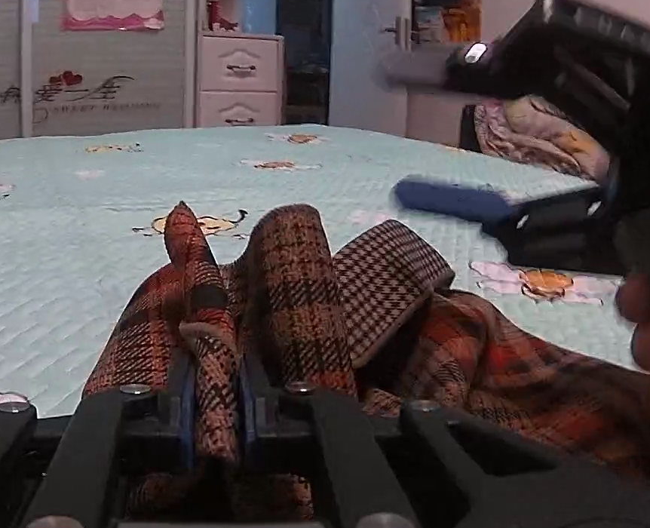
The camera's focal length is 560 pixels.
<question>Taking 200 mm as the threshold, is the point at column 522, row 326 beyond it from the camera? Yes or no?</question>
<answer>yes</answer>
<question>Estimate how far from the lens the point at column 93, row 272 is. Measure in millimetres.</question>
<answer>441 mm</answer>
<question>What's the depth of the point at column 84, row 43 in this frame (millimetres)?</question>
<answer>1922 mm</answer>
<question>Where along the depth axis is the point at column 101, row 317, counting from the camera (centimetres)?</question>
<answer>36.2 cm</answer>
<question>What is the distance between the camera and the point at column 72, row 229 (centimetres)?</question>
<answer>54.4 cm</answer>
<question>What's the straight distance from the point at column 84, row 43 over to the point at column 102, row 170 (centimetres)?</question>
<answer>141.6 cm</answer>
